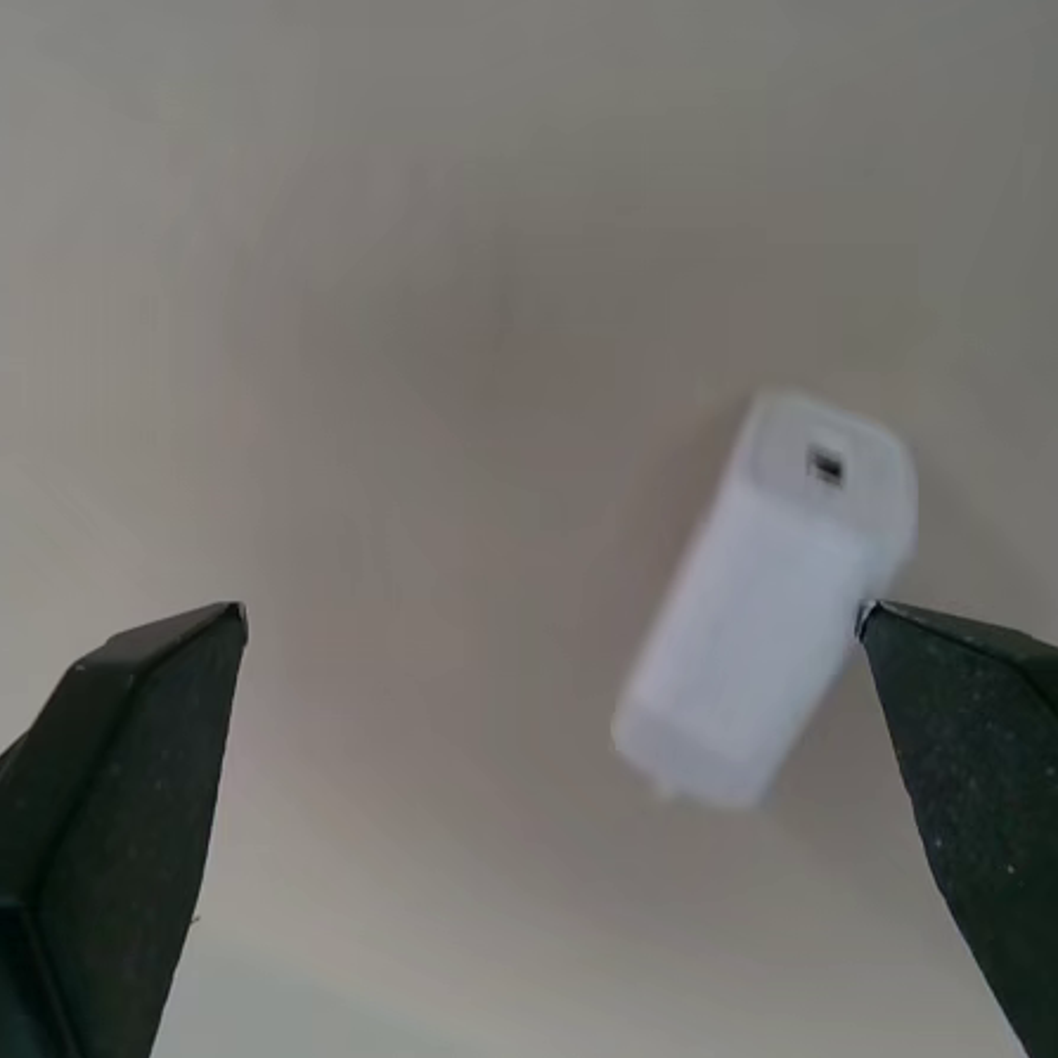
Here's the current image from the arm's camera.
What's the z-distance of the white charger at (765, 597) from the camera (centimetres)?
11.2 centimetres.
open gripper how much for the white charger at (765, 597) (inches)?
I'd say 0.9 inches.
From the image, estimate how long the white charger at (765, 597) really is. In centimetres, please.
Probably 5.6 centimetres.
